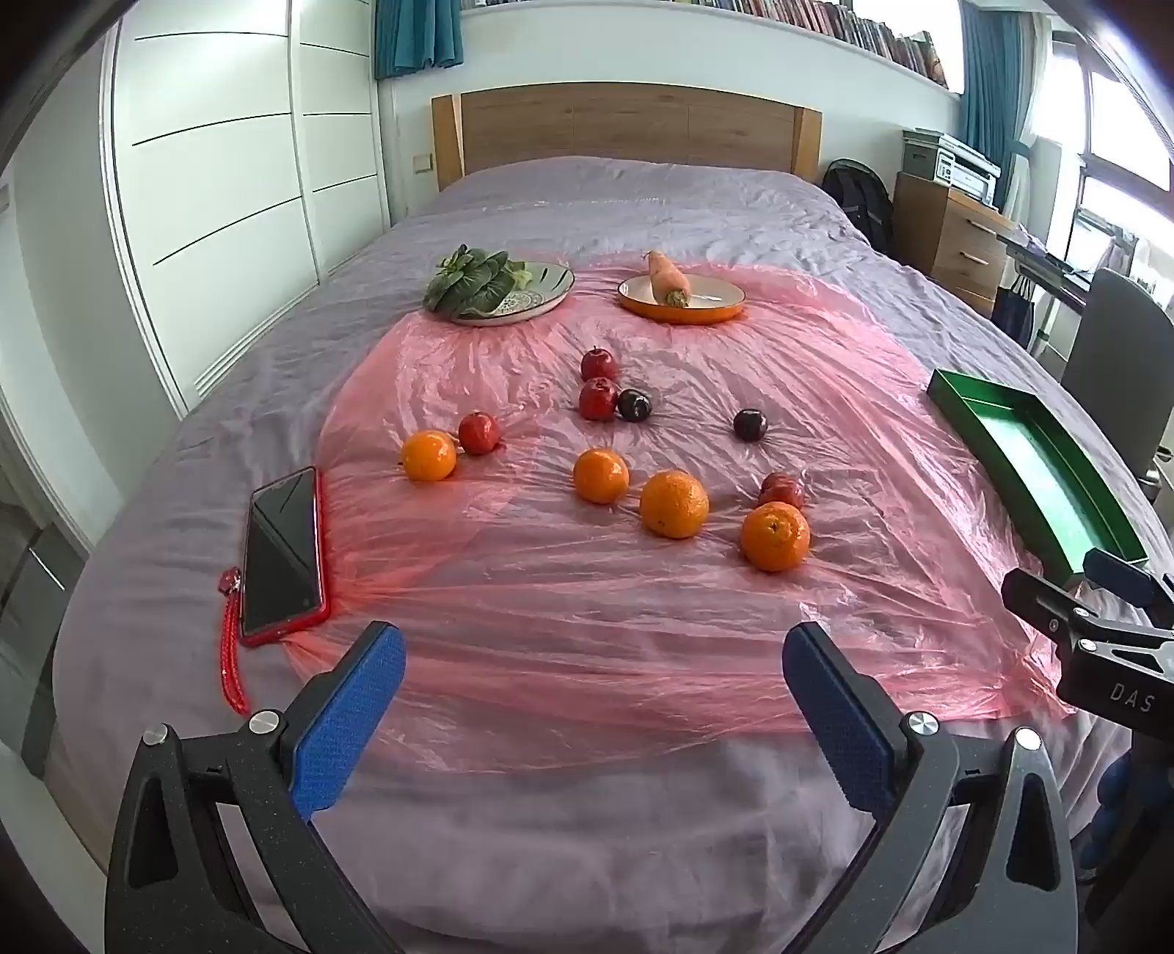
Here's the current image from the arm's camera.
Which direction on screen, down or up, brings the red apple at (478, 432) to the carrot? up
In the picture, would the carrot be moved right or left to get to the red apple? left
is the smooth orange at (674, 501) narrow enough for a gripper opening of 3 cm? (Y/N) N
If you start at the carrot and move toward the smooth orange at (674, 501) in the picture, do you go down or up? down
